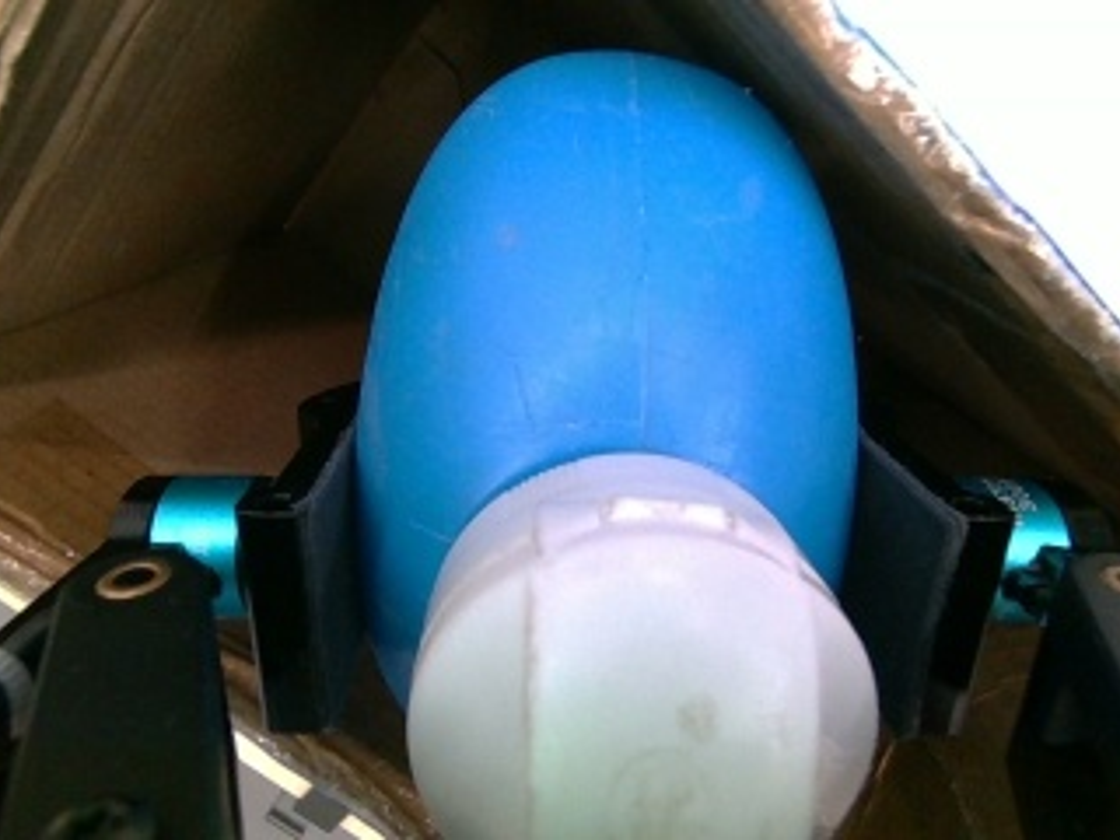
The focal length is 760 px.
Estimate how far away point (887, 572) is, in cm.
8.5
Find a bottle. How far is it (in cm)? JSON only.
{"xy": [607, 411], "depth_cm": 7.5}
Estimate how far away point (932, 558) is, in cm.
7.7
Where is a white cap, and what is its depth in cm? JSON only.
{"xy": [642, 705], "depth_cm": 5.3}
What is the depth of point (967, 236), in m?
0.068
